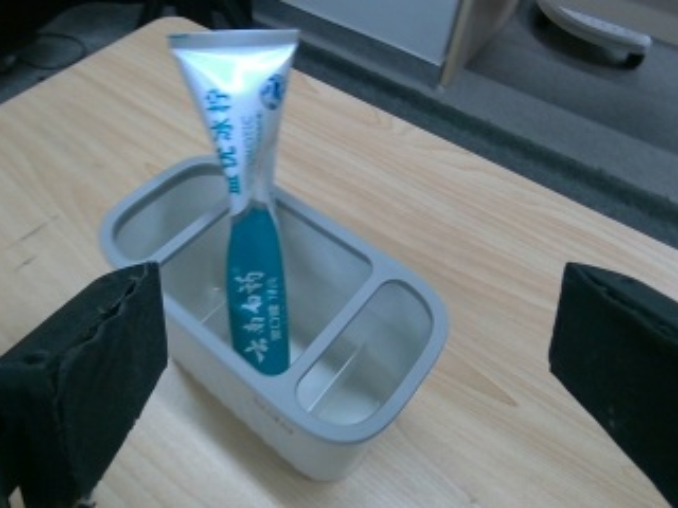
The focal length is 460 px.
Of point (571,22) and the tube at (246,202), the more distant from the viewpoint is point (571,22).
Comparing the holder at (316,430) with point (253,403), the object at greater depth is point (253,403).
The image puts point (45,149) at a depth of 37.3cm.
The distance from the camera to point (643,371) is 7.2cm.
